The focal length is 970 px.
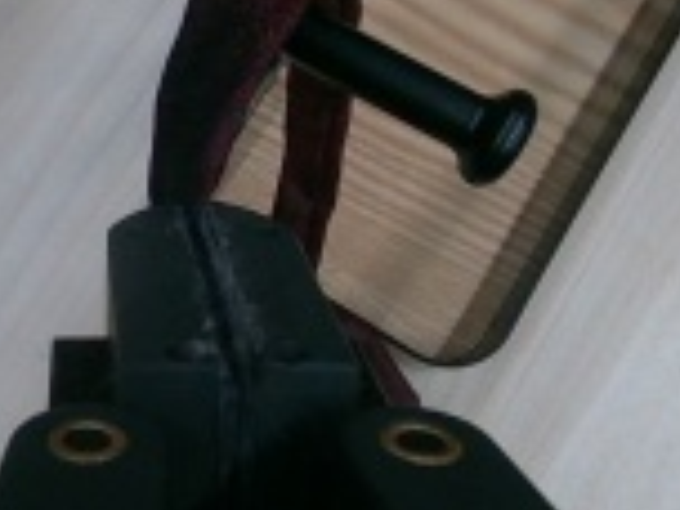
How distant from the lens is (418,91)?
0.129 metres

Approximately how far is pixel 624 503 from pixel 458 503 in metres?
0.259

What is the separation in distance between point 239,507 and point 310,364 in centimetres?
1.4

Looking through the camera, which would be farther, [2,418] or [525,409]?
[525,409]

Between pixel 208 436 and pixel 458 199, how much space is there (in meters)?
0.240

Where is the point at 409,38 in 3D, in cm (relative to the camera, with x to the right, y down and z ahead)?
(2.0, -6.9, 32.1)

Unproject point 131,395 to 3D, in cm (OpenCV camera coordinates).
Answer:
(-1.7, 1.2, 8.0)

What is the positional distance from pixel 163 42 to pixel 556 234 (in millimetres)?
138

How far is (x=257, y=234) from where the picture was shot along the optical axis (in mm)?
115

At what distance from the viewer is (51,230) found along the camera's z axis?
1.004 feet

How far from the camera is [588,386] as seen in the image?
0.318m

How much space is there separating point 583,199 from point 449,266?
1.80 inches

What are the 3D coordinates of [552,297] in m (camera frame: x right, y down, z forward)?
(0.062, 0.013, 0.322)

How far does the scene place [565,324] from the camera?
321mm

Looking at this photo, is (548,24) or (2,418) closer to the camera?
(2,418)

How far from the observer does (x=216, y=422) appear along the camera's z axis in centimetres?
8.2

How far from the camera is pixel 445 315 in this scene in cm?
30.9

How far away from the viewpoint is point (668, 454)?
31.8 centimetres

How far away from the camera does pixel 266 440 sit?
83 millimetres
